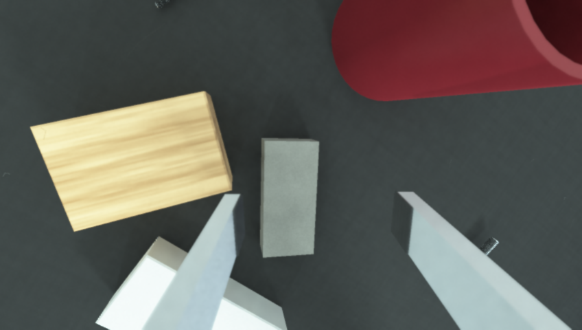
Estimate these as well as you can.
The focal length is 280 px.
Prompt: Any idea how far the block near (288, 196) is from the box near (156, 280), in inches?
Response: 3.0 inches or so.

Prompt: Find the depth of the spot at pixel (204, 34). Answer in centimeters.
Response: Estimated at 14.0 centimeters.

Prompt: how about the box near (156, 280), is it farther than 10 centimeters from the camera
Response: Yep

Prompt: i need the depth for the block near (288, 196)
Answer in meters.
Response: I'd estimate 0.147 meters.

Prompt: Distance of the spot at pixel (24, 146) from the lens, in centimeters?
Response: Looks like 13.4 centimeters.

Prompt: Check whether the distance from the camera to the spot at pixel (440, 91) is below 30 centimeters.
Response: Yep

